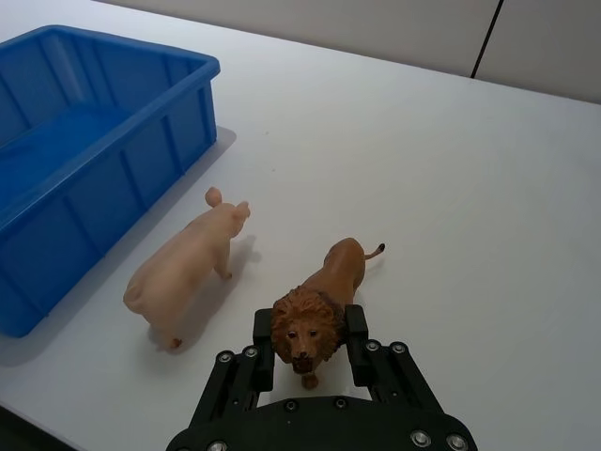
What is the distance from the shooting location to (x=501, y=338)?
0.712ft

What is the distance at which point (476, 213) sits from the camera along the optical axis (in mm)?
289

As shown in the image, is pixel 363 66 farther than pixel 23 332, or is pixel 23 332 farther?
pixel 363 66

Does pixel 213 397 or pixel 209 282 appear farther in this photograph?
pixel 209 282

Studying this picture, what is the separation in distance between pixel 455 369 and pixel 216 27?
0.55 m

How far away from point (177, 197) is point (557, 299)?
0.28 m

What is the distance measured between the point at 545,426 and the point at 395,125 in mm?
279

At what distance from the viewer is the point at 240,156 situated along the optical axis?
33.2cm

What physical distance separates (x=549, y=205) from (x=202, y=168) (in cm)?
28.9

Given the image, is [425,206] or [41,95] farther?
[41,95]

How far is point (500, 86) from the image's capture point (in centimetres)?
43.8

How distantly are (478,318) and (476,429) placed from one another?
66 mm

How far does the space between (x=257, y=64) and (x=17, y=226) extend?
0.36 m

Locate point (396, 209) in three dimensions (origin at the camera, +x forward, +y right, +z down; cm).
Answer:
(29.0, 7.7, -1.3)

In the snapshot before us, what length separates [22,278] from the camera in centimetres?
19.1

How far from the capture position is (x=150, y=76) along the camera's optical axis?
1.077 ft

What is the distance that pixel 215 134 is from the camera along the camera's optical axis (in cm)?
33.9

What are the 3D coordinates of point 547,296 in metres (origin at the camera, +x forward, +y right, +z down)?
(0.238, 0.161, 0.046)

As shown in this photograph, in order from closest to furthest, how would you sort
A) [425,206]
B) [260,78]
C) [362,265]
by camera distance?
[362,265]
[425,206]
[260,78]

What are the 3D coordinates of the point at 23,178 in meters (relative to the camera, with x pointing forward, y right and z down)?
(0.295, -0.222, -0.039)

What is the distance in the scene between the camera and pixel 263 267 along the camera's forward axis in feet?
0.82

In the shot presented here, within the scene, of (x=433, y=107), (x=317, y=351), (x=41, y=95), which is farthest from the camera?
(x=433, y=107)

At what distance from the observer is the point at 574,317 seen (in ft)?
0.75
